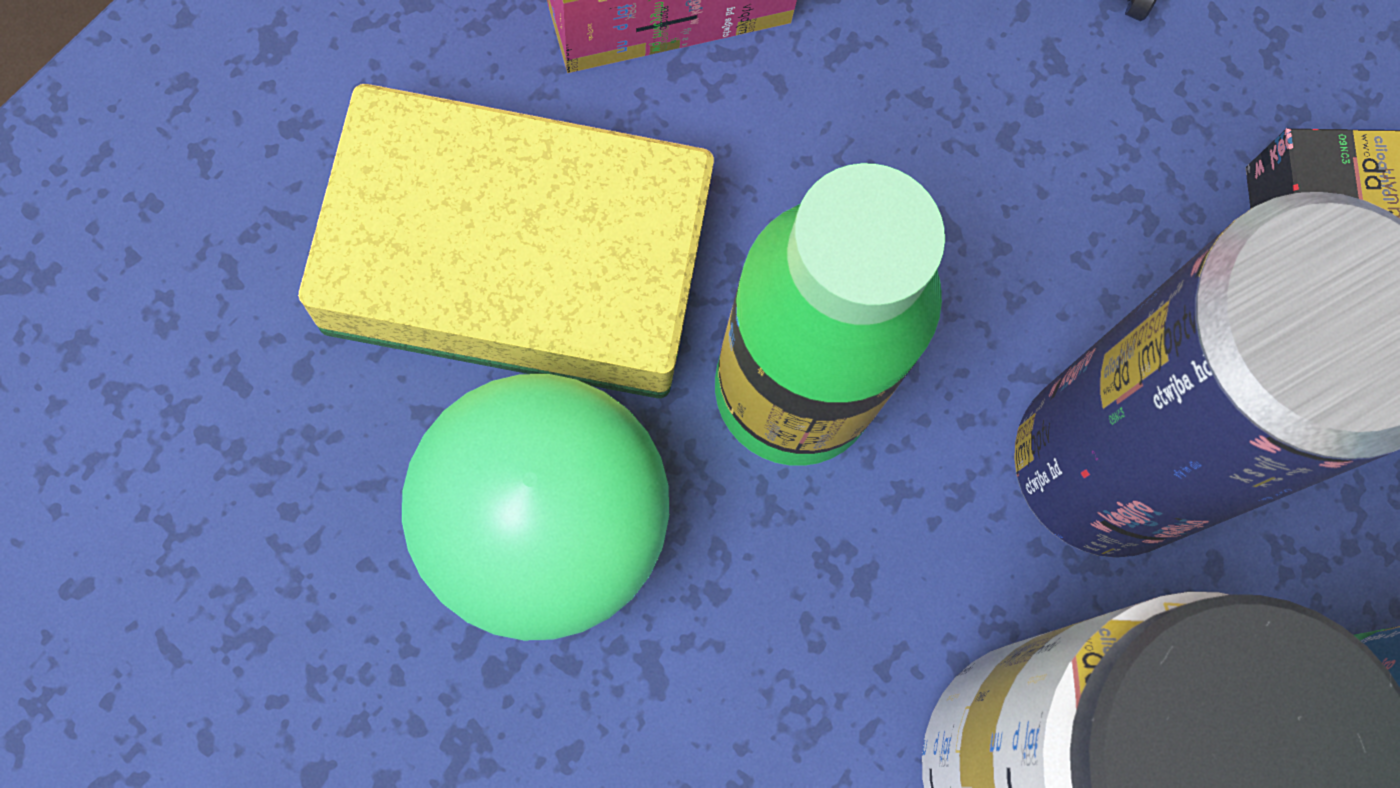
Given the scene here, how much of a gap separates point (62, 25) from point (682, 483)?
60.2 cm

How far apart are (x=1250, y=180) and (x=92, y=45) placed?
0.338 metres

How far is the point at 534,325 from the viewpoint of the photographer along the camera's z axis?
1.197ft

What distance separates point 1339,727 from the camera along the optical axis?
0.248m

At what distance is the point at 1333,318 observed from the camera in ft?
0.871

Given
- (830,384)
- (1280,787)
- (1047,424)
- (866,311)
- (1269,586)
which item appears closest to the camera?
(1280,787)

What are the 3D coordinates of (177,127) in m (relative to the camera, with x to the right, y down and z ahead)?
(-0.148, -0.076, 0.404)

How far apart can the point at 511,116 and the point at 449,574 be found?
0.419 ft

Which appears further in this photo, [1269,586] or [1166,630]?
[1269,586]

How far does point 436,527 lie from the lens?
1.063 ft

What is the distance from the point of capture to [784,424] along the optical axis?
0.350 metres

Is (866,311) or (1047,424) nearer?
(866,311)

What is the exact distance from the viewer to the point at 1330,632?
25.3cm

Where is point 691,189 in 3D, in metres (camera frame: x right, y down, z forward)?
(-0.002, -0.054, 0.377)

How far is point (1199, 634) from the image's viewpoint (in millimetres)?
251

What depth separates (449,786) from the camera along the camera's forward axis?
14.26 inches

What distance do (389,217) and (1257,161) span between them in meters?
0.247
